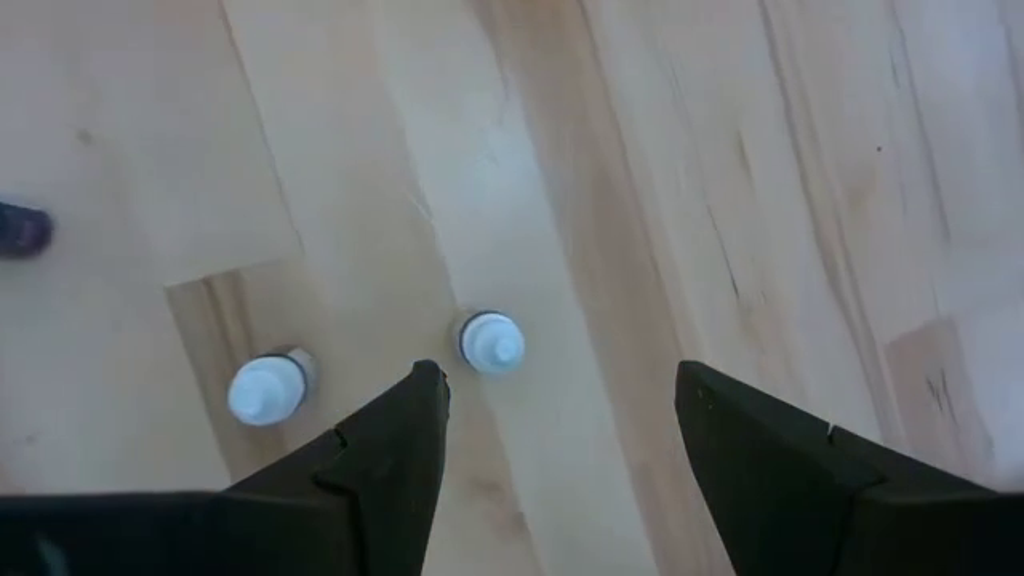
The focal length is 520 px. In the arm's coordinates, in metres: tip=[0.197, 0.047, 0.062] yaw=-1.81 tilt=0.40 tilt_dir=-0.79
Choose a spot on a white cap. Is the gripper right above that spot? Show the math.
White cap: pixel (492, 343)
Spot straight below the gripper: (517, 351)
Gap right in the picture ≈ -0.007 m
Gap up in the picture ≈ 0.002 m
Picture right, in the arm's axes = (cos(yaw), sin(yaw)) = (cos(-1.81), sin(-1.81)) = (-0.237, -0.972)
Picture up, in the arm's axes = (-sin(yaw), cos(yaw)) = (0.972, -0.237)
Move = gap right × picture right + gap up × picture up = -0.007 × (-0.237, -0.972) + 0.002 × (0.972, -0.237) = (0.004, 0.006) m
Goal = tip + move = (0.197, 0.047) + (0.004, 0.006) = (0.201, 0.053) m
Length of the move = √(0.004² + 0.006²) = 0.007 m
Lined up (within 0.02 m)? 0.007 < 0.02, so yes
